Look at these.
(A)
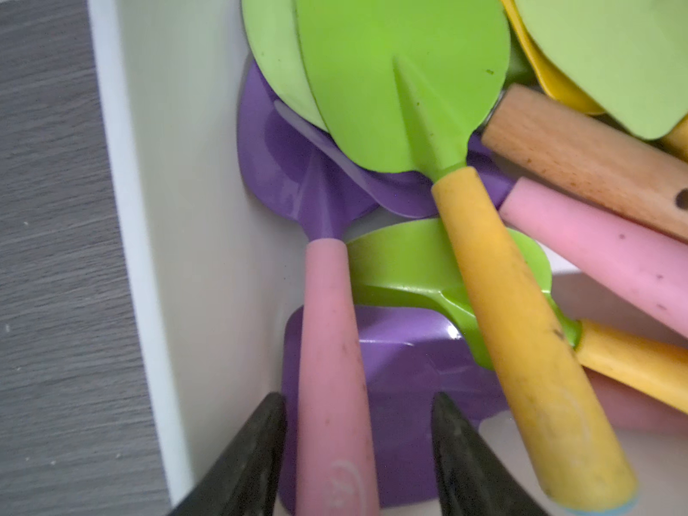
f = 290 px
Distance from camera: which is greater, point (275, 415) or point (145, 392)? point (145, 392)
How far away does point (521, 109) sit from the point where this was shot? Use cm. 9.3
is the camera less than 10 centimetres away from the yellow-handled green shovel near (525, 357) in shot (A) Yes.
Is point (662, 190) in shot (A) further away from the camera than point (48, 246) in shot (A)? No.
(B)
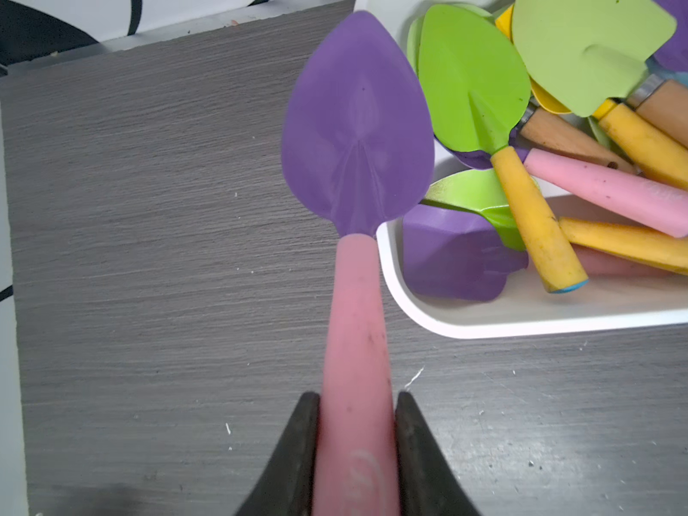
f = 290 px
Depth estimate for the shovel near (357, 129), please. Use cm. 11.8
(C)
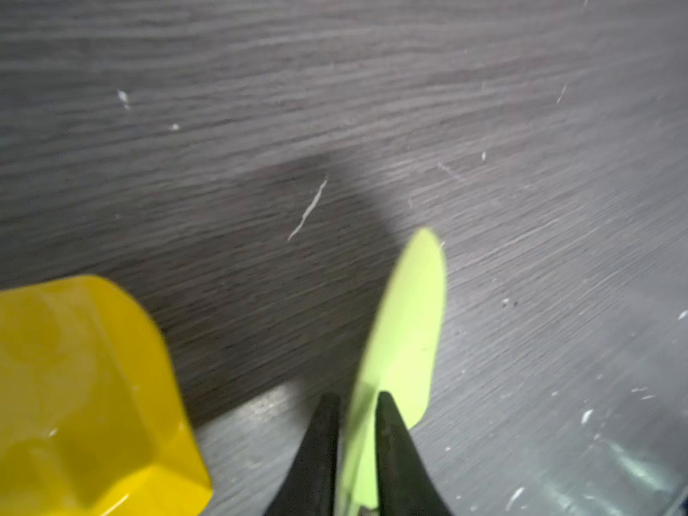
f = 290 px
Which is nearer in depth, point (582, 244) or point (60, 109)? point (60, 109)
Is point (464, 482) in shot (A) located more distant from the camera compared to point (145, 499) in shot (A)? No.
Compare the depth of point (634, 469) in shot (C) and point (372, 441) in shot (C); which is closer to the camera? point (372, 441) in shot (C)
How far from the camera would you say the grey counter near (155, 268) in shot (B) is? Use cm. 29.8
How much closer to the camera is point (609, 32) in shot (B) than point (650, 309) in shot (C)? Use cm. 3.5
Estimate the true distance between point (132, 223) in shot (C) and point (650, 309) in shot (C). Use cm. 32.0
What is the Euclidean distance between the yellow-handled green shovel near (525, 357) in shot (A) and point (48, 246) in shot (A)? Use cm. 21.6
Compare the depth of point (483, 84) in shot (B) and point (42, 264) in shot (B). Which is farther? point (42, 264) in shot (B)
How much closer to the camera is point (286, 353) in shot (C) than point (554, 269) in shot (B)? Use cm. 7.4
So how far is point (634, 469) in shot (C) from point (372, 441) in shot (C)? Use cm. 31.6
